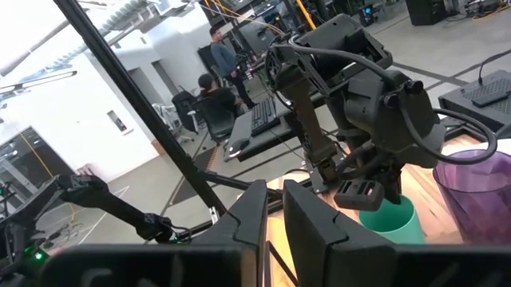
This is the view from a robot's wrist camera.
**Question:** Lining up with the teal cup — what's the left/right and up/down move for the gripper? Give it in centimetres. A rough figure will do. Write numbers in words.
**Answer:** twenty-one centimetres right, then twenty centimetres down

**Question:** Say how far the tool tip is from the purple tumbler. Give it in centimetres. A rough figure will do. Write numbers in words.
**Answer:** thirty-six centimetres

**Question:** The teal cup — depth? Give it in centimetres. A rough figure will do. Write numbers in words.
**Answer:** forty-one centimetres

